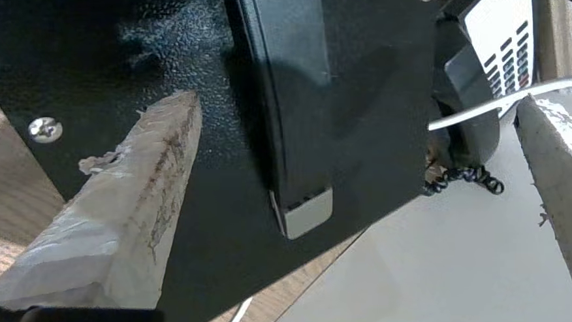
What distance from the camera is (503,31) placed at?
35.2cm

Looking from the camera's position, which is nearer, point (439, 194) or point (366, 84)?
point (366, 84)

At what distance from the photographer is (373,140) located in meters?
0.199

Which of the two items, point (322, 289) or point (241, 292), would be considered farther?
point (322, 289)

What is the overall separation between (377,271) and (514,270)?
0.152m

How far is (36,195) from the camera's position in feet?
1.003

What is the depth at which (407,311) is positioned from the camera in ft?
1.473

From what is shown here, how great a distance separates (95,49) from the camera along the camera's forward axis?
12.3cm

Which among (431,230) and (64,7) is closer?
(64,7)

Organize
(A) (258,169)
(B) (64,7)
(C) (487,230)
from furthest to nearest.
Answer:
(C) (487,230), (A) (258,169), (B) (64,7)

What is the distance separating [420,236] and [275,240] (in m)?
0.318

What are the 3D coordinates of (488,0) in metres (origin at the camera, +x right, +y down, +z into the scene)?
(0.165, -0.130, 0.318)

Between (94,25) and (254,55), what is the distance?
0.046m

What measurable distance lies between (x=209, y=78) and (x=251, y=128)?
0.028 m

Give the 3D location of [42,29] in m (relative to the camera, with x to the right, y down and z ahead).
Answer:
(-0.064, -0.035, 0.114)

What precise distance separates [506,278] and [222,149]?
359mm

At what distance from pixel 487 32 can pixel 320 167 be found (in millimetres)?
251

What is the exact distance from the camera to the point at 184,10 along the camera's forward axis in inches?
5.02

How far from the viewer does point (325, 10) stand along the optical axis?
0.147 metres

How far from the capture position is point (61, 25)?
4.54 inches

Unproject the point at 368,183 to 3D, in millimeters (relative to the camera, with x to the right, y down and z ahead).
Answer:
(43, 12, 217)

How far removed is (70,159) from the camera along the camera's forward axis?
0.136m

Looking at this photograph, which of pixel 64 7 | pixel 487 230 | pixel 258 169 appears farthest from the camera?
pixel 487 230
